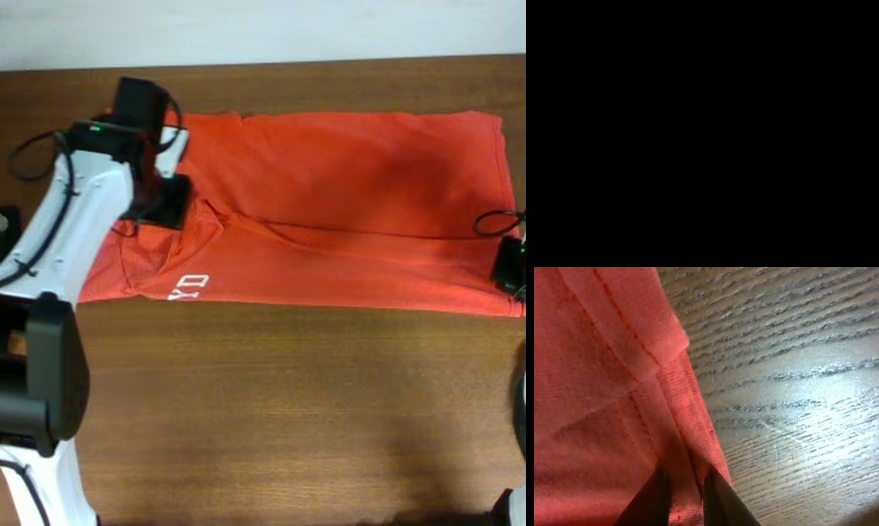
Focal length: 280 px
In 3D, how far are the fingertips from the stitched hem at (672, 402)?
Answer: 32 mm
